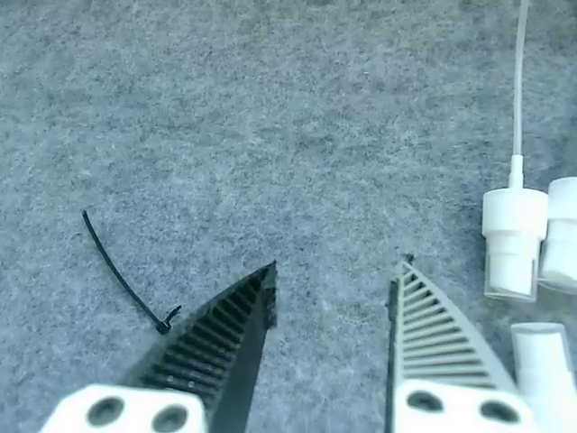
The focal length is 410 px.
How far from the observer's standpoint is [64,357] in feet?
0.583

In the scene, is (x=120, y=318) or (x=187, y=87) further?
(x=187, y=87)

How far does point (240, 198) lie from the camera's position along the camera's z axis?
18.9 cm

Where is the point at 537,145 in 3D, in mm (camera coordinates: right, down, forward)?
(108, -30, 177)

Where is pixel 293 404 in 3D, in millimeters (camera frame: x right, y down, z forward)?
(2, 74, 159)

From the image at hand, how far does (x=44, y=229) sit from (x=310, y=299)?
0.439 feet

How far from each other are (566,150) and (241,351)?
16.3cm

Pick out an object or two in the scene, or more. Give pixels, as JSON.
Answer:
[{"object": "black cable tie", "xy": [123, 280]}]

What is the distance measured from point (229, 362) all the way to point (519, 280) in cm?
11.3

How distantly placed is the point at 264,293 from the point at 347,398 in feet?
0.220

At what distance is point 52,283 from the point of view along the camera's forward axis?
7.46 inches

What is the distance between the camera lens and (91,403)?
7.4cm

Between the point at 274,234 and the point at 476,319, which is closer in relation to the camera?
the point at 476,319

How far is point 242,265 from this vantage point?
179 millimetres

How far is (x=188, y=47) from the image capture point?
8.72 inches

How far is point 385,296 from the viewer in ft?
0.546

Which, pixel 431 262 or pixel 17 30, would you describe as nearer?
pixel 431 262

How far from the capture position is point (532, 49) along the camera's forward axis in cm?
19.2
